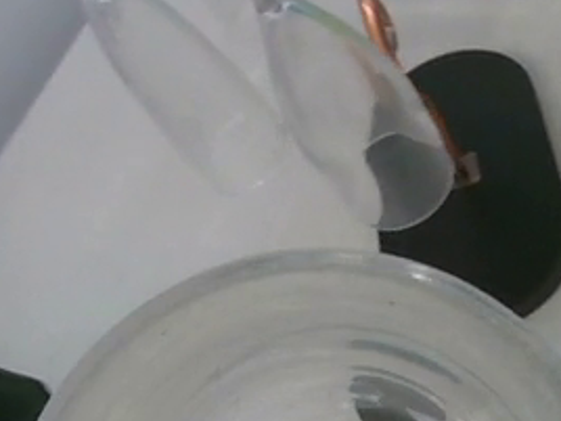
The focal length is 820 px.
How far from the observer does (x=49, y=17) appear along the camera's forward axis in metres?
0.950

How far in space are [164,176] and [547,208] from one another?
335 millimetres

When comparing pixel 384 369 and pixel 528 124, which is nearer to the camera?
pixel 384 369

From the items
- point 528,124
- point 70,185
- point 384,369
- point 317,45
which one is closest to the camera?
point 384,369

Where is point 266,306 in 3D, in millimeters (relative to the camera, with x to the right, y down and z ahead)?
(-1, 11, 91)

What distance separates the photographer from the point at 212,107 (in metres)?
0.409

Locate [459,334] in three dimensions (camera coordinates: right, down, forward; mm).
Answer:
(20, 13, 87)

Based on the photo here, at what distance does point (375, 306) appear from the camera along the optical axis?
89 mm

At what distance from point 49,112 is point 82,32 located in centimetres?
10.8

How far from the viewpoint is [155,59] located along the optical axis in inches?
15.06

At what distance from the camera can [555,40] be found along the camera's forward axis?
578 mm

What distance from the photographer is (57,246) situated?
0.714 m

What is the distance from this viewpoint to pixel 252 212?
62.3 centimetres

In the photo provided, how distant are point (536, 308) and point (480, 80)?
0.584 ft

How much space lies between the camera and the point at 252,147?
17.05 inches

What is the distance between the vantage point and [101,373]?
0.300 ft

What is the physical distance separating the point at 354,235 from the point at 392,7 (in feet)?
0.728

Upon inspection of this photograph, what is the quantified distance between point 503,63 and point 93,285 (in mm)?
356

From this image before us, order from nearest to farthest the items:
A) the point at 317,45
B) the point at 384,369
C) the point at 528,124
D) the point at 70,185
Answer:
the point at 384,369
the point at 317,45
the point at 528,124
the point at 70,185

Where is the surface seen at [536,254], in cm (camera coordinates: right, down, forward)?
(15.0, 2.6, 46.6)

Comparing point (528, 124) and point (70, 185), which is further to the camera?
point (70, 185)
